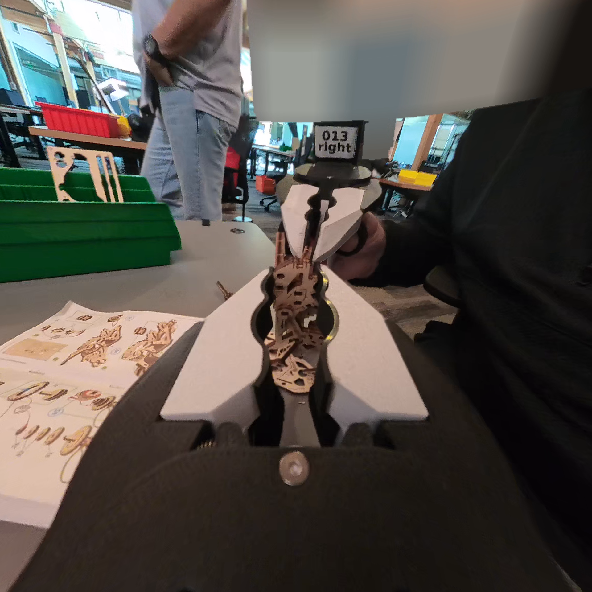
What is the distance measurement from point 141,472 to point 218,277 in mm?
366

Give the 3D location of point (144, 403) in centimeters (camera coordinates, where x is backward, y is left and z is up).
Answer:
(-6.5, 4.0, -2.8)

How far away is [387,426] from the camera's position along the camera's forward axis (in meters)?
0.060

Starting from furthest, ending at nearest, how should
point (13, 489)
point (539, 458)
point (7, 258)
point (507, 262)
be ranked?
point (7, 258) → point (507, 262) → point (539, 458) → point (13, 489)

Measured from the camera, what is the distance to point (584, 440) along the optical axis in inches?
6.30

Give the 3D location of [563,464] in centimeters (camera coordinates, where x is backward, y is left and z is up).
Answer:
(-17.0, -18.3, -11.5)

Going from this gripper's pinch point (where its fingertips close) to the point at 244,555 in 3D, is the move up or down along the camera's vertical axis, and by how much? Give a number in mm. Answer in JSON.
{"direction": "down", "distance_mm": 56}

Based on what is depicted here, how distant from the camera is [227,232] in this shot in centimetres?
58.9

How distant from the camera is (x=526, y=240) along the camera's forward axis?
21.0cm

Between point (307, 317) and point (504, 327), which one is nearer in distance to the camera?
point (307, 317)

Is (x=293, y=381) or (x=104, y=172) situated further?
(x=104, y=172)

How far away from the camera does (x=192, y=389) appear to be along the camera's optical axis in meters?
0.069

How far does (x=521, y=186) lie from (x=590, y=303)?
10.9cm

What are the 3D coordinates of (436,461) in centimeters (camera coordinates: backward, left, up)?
(-5.4, -3.0, -3.6)

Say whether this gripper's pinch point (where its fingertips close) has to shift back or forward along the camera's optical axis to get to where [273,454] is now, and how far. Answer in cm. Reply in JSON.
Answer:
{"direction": "back", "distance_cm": 10.0}

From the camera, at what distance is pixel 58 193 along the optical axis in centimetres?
41.2

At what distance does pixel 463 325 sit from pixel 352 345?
31.1 cm

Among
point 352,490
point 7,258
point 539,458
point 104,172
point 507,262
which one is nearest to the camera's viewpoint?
point 352,490

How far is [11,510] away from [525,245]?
1.280 feet

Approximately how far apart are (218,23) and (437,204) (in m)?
1.162

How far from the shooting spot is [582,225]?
0.178 meters

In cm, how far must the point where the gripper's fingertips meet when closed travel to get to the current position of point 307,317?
3.0

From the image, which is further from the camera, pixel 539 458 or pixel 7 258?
pixel 7 258

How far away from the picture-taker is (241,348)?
82 millimetres

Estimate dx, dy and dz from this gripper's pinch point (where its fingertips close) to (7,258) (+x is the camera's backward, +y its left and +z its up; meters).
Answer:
(-0.144, 0.344, 0.029)

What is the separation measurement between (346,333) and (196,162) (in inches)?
51.55

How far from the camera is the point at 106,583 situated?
0.120 feet
